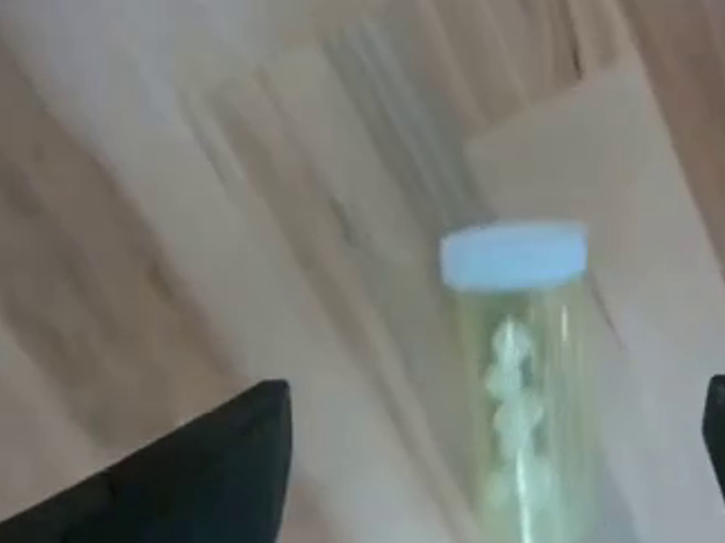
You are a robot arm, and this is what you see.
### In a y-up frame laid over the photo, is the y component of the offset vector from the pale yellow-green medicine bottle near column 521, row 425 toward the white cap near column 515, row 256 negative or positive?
Positive

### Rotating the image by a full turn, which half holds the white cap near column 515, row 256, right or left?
Right

